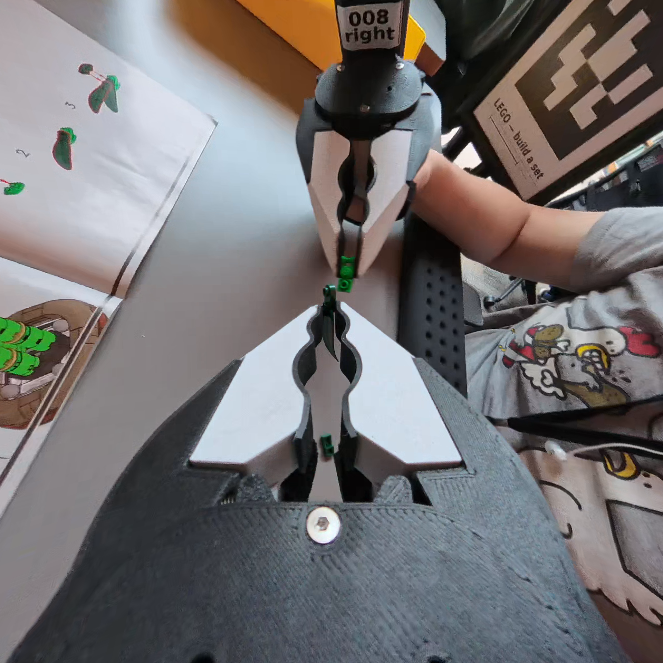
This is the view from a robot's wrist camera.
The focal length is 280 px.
At what distance from the camera does the spot at pixel (579, 95) appear? Measure in millimetres.
About 407 millimeters.
Give me the range from the camera to the spot at pixel (151, 171). Measure in millimetres.
About 216 millimeters.
Next: the spot at pixel (267, 114) or the spot at pixel (424, 512), which is closer to the camera?
The spot at pixel (424, 512).
Find the distance between the spot at pixel (629, 577) and the camera. Measure in millimetres.
About 212 millimeters.
